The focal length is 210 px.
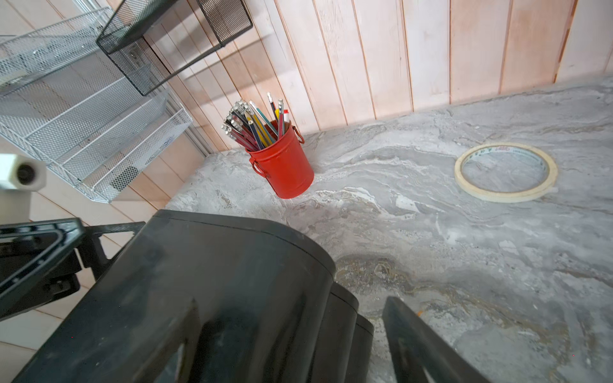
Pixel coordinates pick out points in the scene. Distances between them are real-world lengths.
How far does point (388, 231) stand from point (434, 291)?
84mm

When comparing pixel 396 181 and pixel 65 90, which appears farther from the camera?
pixel 65 90

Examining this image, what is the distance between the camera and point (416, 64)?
411 millimetres

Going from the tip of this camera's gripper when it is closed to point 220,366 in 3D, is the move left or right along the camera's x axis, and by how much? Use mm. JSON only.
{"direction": "left", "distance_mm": 30}

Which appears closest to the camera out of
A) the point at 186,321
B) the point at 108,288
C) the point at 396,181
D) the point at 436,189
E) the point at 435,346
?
the point at 435,346

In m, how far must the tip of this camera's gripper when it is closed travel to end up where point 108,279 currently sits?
0.153

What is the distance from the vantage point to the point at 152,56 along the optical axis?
23.49 inches

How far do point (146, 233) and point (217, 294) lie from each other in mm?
105

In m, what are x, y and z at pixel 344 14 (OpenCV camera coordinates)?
(0.097, -0.311, 0.408)

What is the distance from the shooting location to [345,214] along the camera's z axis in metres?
0.346

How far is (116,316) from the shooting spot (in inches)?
5.23

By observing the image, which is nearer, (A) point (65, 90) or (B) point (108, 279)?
(B) point (108, 279)

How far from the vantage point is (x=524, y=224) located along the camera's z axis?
0.228 m

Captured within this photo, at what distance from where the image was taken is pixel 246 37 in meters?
0.514

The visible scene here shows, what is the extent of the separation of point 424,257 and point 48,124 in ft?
2.444

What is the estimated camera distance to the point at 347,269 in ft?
0.931

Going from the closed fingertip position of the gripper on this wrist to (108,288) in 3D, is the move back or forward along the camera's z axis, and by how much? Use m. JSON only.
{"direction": "forward", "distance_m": 0.056}

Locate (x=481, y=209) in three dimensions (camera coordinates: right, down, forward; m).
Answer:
(0.226, 0.023, 0.257)

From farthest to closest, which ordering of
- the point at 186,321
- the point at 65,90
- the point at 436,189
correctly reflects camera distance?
1. the point at 65,90
2. the point at 436,189
3. the point at 186,321

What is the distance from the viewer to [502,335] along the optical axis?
18.4 cm

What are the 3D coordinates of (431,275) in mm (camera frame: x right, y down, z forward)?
(152, 89, 236)

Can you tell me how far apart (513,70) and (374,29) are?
0.241m

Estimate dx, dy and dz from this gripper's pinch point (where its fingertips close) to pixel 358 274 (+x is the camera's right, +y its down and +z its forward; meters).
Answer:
(0.082, 0.051, 0.178)

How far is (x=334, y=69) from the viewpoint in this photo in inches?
18.96

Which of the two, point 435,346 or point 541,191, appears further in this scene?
point 541,191

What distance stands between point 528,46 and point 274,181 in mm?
455

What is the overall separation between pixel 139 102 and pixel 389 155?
26.66 inches
